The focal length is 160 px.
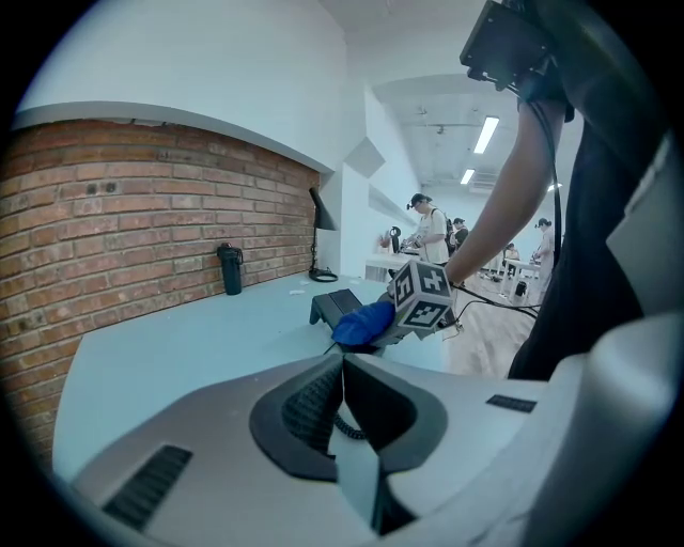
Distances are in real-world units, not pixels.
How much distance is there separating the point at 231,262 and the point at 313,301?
42.1 centimetres

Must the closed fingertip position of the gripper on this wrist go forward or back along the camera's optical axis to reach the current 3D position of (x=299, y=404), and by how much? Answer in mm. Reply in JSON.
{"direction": "back", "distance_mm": 48}

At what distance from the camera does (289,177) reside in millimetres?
804

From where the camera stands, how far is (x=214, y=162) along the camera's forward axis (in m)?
0.466

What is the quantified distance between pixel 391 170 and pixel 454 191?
3.577 m

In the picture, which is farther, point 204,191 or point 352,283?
point 352,283

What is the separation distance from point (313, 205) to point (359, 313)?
2.968 feet

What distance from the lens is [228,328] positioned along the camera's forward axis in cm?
38.2

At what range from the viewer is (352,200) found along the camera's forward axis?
1.054 meters

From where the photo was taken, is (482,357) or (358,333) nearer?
(358,333)

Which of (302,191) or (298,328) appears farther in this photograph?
(302,191)

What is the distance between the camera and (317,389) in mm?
76

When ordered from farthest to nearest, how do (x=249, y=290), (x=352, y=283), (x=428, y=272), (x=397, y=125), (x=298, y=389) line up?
1. (x=397, y=125)
2. (x=352, y=283)
3. (x=249, y=290)
4. (x=428, y=272)
5. (x=298, y=389)

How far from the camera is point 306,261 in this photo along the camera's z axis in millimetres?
1045

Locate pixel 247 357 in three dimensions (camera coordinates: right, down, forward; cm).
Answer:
(-20.4, 18.5, 29.4)

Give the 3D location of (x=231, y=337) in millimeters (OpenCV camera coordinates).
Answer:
(-285, 168, 350)

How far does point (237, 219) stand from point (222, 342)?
52.5 centimetres

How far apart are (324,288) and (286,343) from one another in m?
0.401

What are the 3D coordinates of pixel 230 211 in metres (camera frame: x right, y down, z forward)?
(-0.475, -0.258, 0.582)

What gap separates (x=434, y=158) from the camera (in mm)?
3246

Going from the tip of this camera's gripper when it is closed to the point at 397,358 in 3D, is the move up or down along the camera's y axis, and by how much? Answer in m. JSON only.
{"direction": "down", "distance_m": 0.140}

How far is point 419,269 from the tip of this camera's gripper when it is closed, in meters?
0.159

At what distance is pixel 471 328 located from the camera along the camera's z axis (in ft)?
6.056

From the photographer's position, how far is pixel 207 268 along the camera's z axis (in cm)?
53.9

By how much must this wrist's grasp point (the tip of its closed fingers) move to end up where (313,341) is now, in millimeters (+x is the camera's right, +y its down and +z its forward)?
(-79, 118, 264)

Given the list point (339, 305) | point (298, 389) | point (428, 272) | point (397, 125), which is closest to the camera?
point (298, 389)

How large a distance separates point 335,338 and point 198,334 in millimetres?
370
